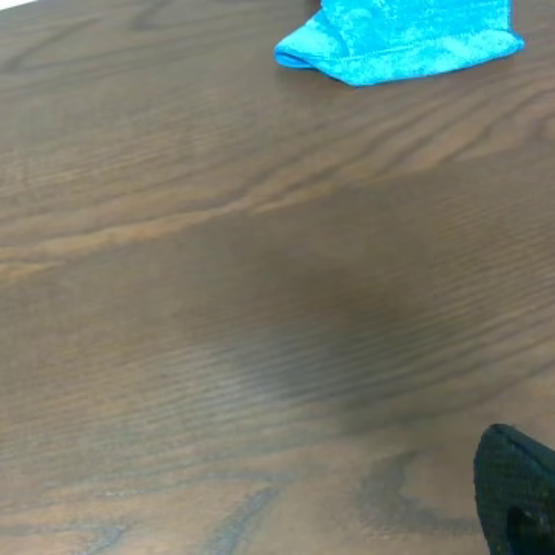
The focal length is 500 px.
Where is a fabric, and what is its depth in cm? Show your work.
Location: (370, 40)
Endpoints: (278, 43), (523, 43)
Size in pixels = 523 - 278 = 245 px
Actual size: about 19.3 cm
Distance = focal length * actual size / size in pixels = 500 * 19.3 / 245 = 39.4 cm
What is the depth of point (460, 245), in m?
0.328
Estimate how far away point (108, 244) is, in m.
0.365
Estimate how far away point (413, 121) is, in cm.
38.5
